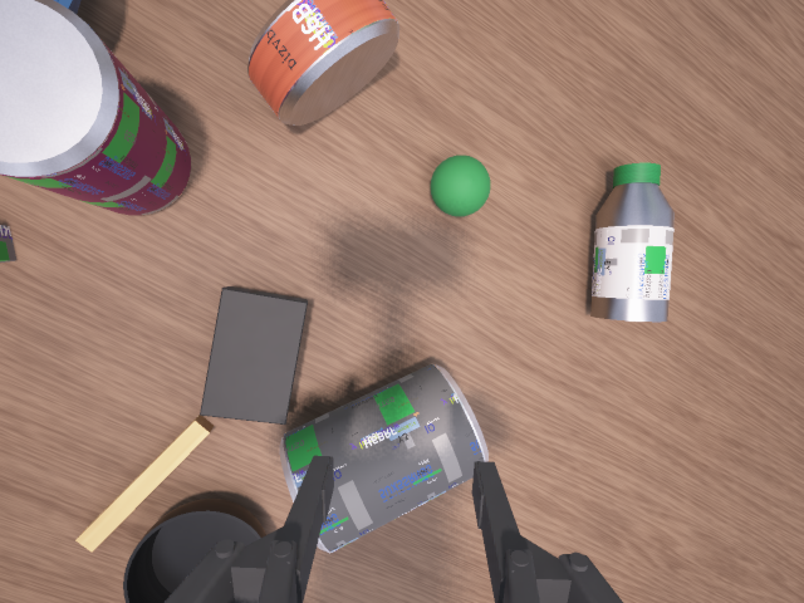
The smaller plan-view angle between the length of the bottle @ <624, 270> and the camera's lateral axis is 88 degrees.
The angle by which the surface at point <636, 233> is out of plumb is 56 degrees.
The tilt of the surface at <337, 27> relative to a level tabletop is 1 degree.
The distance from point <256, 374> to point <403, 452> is 0.098m.
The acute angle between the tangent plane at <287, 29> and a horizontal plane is 29 degrees.
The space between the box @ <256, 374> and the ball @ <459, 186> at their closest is 0.105m.
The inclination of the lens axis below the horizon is 77 degrees.
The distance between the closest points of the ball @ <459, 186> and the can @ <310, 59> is 0.068m.
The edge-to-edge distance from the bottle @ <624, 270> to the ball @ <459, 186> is 0.086m.
